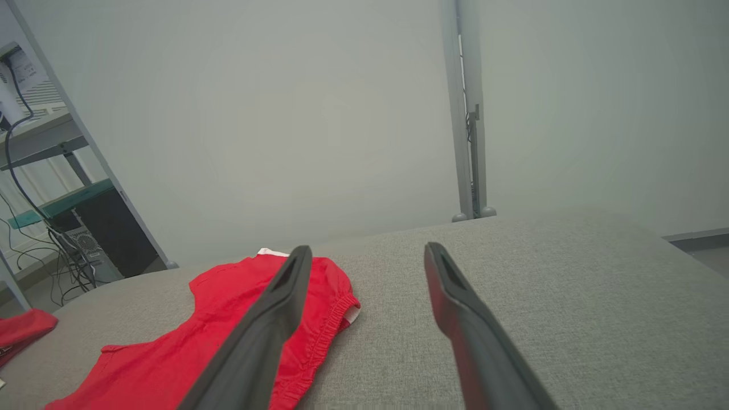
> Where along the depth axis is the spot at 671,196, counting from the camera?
~25.9 in
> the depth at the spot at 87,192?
~41.1 in
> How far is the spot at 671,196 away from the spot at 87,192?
~73.1 in
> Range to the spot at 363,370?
~9.8 in
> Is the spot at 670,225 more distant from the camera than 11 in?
yep
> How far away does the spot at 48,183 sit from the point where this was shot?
~57.8 in
